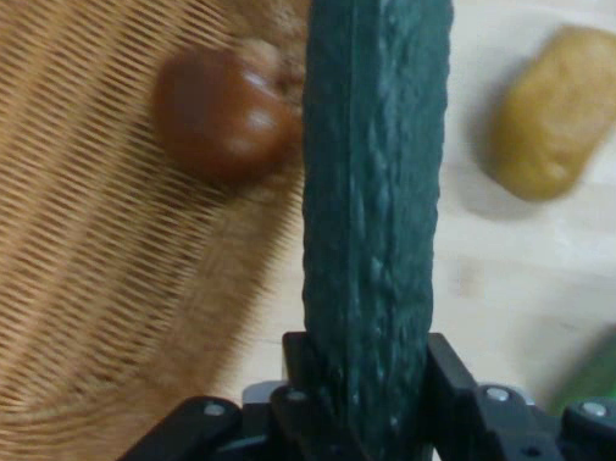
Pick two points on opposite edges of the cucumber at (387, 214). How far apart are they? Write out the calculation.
Real size: about 2.7 cm
Opposite edges: (304, 210), (436, 217)
Size in the image = sqrt((436 - 304)^2 + (217 - 210)^2) = 132 px
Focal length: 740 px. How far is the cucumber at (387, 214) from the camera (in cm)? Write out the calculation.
Depth = focal length * real size / size in the image = 740 * 2.7 / 132 = 15.1 cm
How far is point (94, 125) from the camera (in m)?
0.405
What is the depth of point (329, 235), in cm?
15.1
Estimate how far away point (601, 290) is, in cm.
38.6
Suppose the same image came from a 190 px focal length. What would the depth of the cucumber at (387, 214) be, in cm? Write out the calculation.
Depth = focal length * real size / size in the image = 190 * 2.7 / 132 = 3.9 cm
